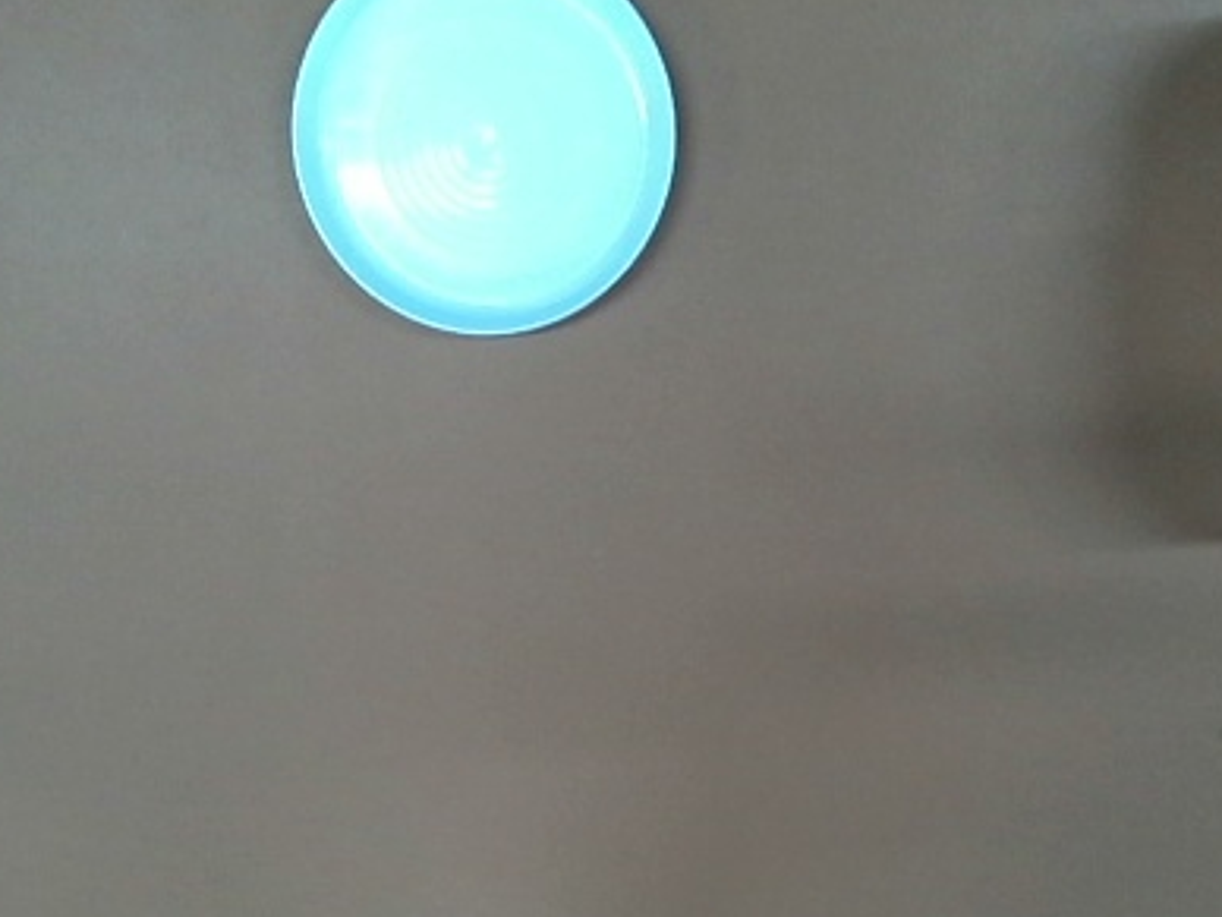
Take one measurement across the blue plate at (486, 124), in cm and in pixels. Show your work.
True span ≈ 18.4 cm
Opposite edges: (294, 132), (675, 132)
Span in pixels = 675 - 294 = 381 px
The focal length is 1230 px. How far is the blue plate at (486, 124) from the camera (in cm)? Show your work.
Distance = focal length × true span / span in pixels = 1230 × 18.4 / 381 = 59.4 cm
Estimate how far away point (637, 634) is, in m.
0.661
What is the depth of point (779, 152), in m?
0.599
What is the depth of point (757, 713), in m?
0.670
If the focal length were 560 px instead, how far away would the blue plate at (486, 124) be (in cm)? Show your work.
Distance = focal length × true span / span in pixels = 560 × 18.4 / 381 = 27.0 cm
